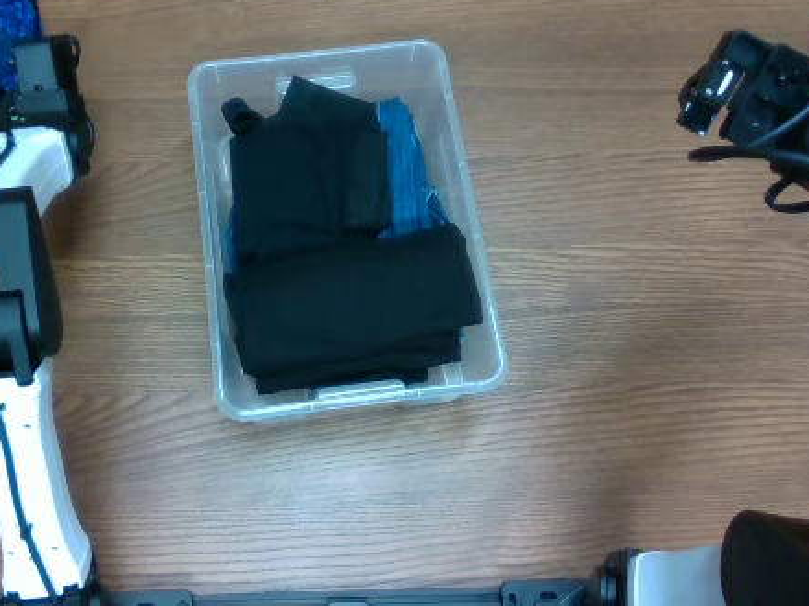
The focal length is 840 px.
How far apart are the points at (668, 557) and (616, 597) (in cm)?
8.7
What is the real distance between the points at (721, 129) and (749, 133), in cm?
1.6
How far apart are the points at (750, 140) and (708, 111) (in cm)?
3.6
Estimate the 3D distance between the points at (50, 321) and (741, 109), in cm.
49.2
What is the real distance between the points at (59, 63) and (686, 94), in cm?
57.8
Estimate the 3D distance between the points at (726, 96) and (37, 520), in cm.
58.0
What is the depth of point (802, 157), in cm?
51.4
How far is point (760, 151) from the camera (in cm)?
53.8
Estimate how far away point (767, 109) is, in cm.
53.3
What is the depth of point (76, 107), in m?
0.867
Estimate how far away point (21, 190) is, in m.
0.600
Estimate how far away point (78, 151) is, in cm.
80.4
